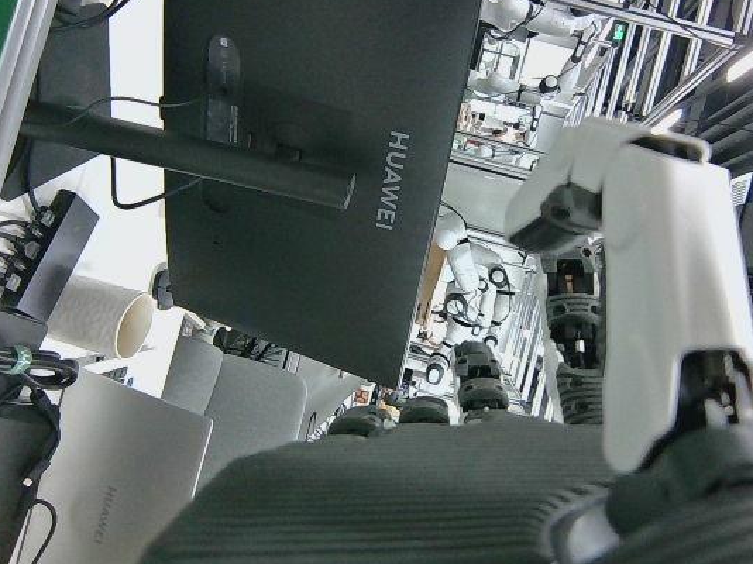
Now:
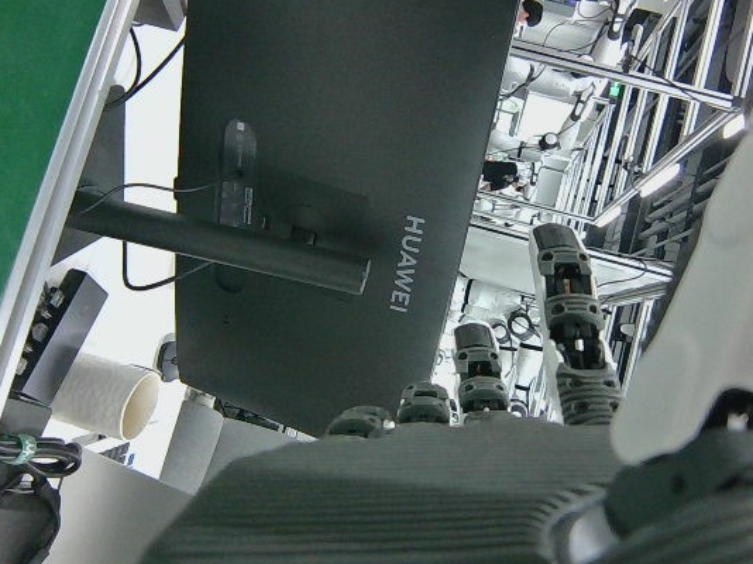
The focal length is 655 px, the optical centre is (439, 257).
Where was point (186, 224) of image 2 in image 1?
[171, 139]
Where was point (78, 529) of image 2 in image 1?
[78, 443]
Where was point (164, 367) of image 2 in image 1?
[159, 295]
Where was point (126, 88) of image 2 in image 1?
[107, 4]
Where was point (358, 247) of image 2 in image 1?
[344, 163]
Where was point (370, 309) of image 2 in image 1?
[357, 227]
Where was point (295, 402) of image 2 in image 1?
[286, 322]
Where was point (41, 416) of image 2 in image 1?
[37, 332]
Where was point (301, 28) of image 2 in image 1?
out of view
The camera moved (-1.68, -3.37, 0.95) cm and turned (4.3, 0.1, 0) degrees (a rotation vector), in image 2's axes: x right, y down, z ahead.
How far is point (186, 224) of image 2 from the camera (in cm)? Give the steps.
Match in image 1: (171, 139)
Lens distortion: small
Corrected for the turn = (171, 139) rotated by (-4.3, -0.1, 0) degrees = (173, 189)
Disparity in y = 189 - 224 = -35 px
Pixels from centre = 189 - 257 = -68 px
Depth = (focal length × move down - pixels from centre × move ahead) / disparity = (655 × (-3.37) - (-68) × 0.95) / (-35) = (-2207.35 - (-64.6)) / (-35) = -2142.75 / (-35) = 61.2 cm
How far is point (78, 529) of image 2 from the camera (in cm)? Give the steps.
Match in image 1: (78, 443)
Lens distortion: small
Corrected for the turn = (78, 443) rotated by (-4.3, -0.1, 0) degrees = (68, 498)
Disparity in y = 498 - 529 = -31 px
Pixels from centre = 498 - 257 = 241 px
Depth = (focal length × move down - pixels from centre × move ahead) / disparity = (655 × (-3.37) - 241 × 0.95) / (-31) = (-2207.35 - 228.95) / (-31) = -2436.3 / (-31) = 78.6 cm
